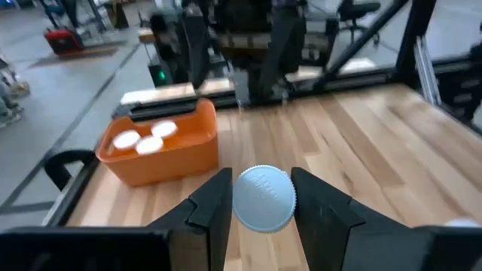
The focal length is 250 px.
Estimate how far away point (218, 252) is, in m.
0.075
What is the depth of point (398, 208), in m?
0.339
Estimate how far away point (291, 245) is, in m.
0.317
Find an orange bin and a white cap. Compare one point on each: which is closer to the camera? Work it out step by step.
Orange bin: at (186, 157), depth ≈ 40.1 cm
White cap: at (263, 188), depth ≈ 9.4 cm
Comparison: 9.4 < 40.1
Answer: white cap
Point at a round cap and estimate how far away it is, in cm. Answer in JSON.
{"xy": [151, 143], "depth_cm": 41.7}
